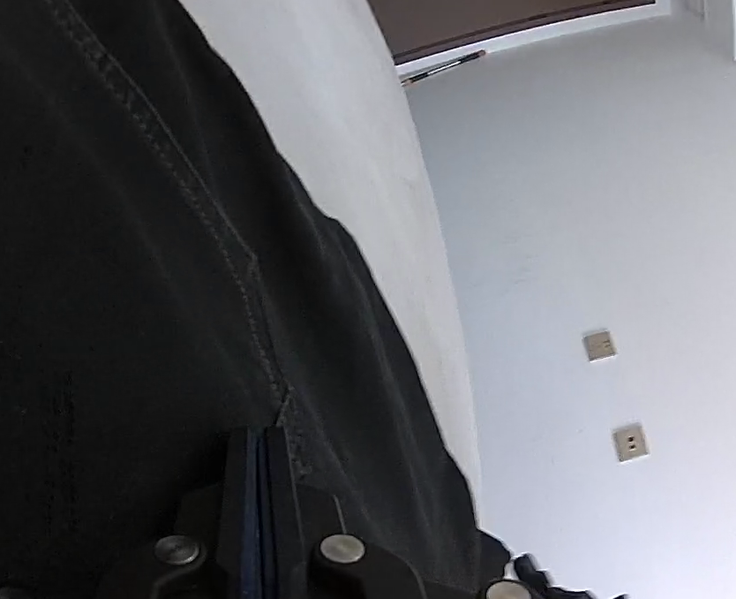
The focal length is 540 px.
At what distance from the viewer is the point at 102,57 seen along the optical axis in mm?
115

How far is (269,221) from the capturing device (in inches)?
7.53

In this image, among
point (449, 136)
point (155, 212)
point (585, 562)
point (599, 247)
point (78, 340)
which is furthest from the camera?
point (449, 136)

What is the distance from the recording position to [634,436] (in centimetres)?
153.4

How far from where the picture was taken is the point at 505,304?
6.460 feet

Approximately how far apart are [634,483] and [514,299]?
2.626 feet

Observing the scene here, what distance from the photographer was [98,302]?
0.329 feet

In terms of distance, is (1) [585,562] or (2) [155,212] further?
(1) [585,562]

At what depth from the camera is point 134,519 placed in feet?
0.316

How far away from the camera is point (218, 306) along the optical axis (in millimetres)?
140

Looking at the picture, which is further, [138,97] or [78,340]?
[138,97]

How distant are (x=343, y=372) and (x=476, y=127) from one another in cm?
267.6

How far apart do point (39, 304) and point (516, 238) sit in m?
2.176

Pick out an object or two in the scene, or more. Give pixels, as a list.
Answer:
- white bed [295,26]

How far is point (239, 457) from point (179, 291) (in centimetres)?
4.2

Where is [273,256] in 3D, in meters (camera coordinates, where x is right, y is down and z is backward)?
(-0.033, -0.015, -0.190)

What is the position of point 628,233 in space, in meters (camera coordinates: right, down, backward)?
(1.053, -0.253, -1.983)

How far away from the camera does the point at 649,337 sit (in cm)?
170.6
